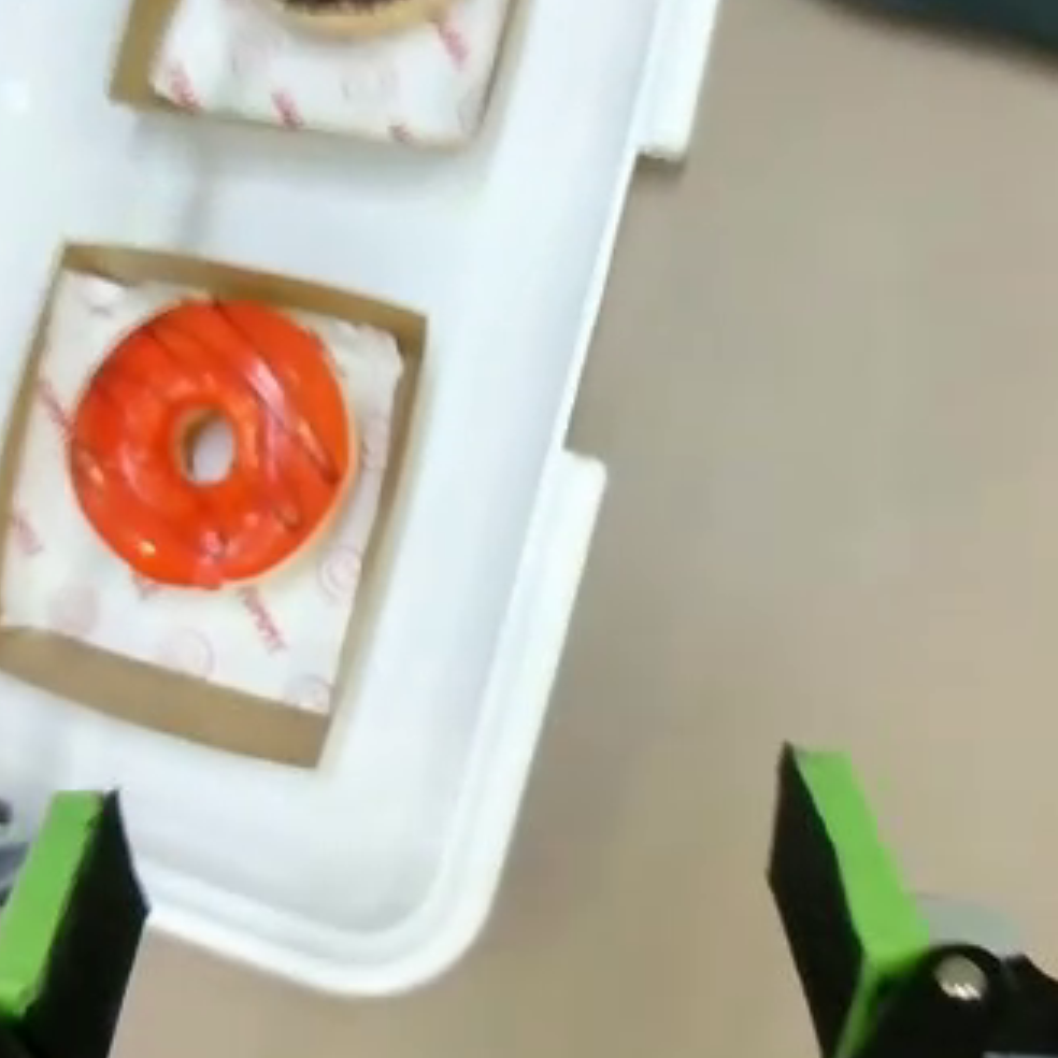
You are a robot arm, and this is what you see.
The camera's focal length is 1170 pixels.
Which is the more compact object in reality, the red-glazed donut or the cardboard holder located at [201, 711]?
Answer:
red-glazed donut
With respect to the picture, does the cardboard holder located at [201, 711] head down or up to reach the red-glazed donut?
Answer:
up
Which direction must the cardboard holder located at [201, 711] be moved, horizontally, to be centred in the photograph?
Answer:
right
Which side of the image should the red-glazed donut move toward to become horizontally centred?
Answer:
right
